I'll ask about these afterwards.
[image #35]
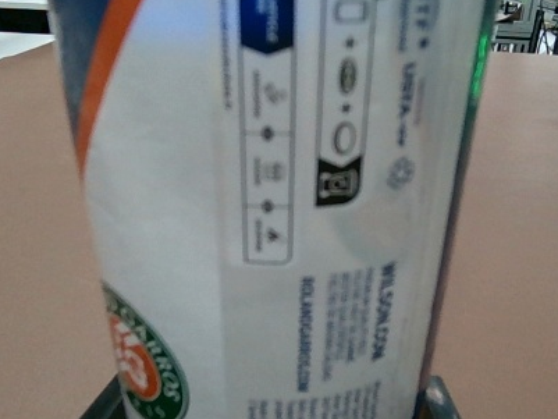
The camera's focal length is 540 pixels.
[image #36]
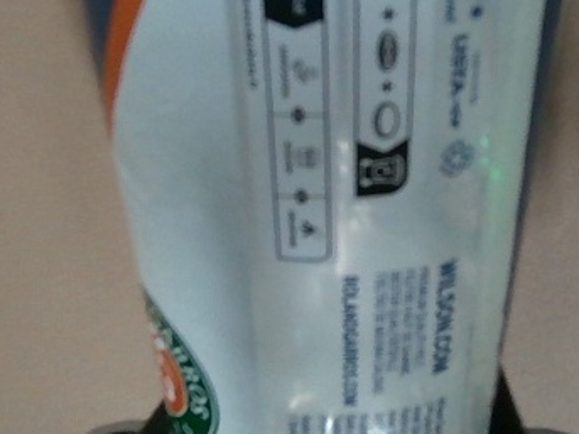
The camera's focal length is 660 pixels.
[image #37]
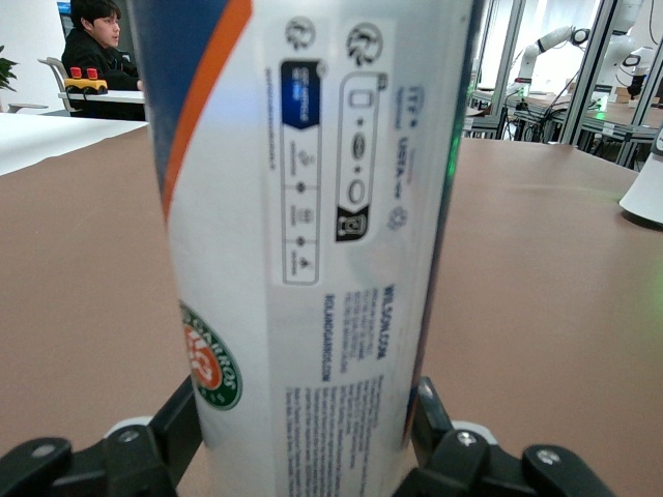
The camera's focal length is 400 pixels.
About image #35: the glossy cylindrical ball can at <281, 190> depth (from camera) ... 0.07m.
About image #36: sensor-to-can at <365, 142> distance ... 0.08m.
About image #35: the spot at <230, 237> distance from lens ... 0.08m.
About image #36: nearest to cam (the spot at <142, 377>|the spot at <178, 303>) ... The spot at <178, 303>.
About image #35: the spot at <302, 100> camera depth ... 0.07m.
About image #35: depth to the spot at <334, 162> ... 0.07m.
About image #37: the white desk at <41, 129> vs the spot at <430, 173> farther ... The white desk at <41, 129>.
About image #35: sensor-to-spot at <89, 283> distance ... 0.33m.
